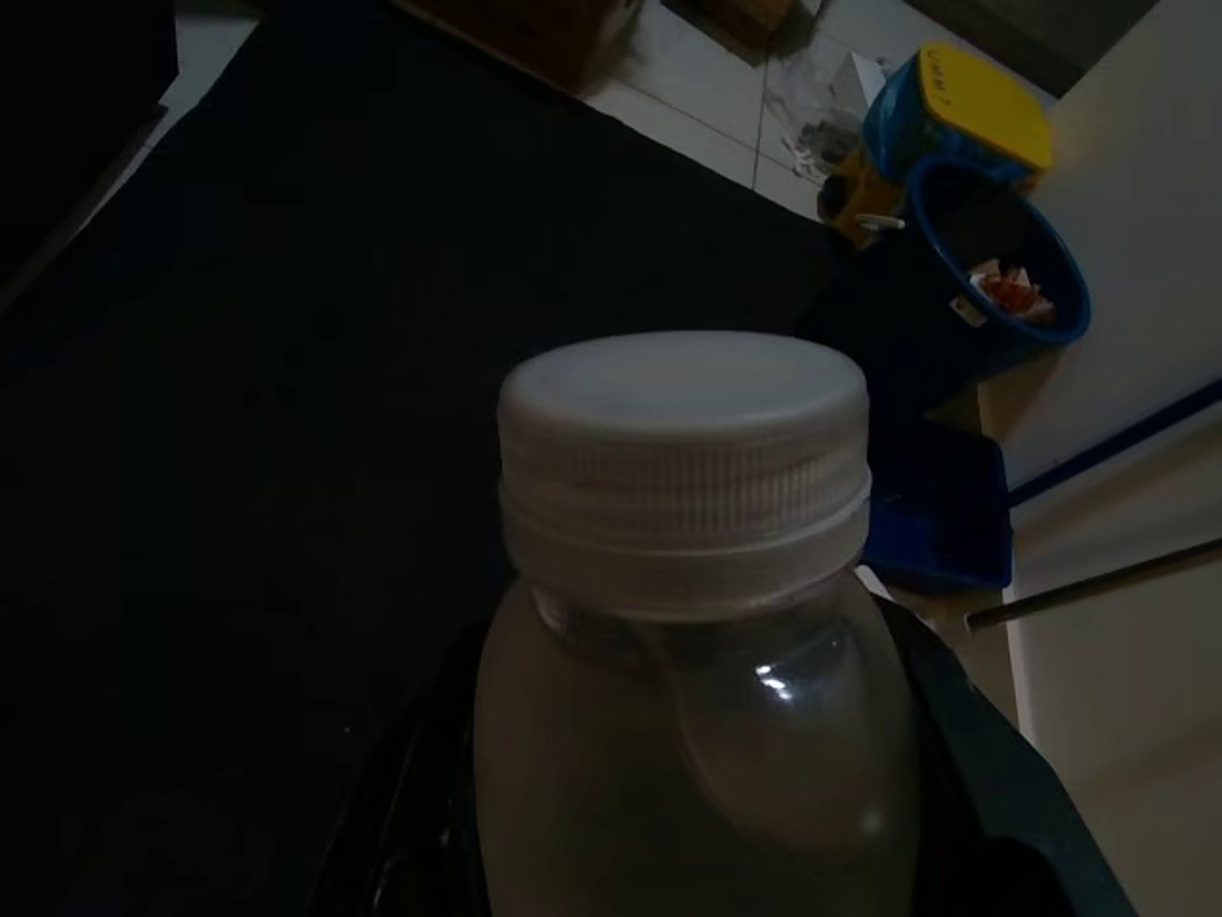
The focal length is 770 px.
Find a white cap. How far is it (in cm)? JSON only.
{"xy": [684, 482], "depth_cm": 6.0}
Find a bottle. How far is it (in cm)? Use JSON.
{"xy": [659, 648], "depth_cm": 6.2}
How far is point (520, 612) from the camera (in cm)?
7.2
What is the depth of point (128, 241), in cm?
43.1
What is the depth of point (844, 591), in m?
0.071
